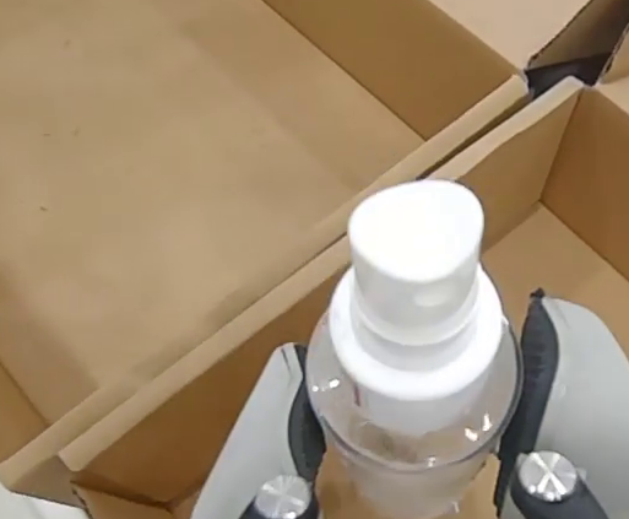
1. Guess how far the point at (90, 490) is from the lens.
0.168 metres.
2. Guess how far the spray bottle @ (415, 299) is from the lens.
0.079 metres.
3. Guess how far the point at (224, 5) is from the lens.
0.337 metres.
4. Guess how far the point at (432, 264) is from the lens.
0.077 metres.
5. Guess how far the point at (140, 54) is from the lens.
0.325 metres.
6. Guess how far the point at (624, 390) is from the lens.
0.094 metres.
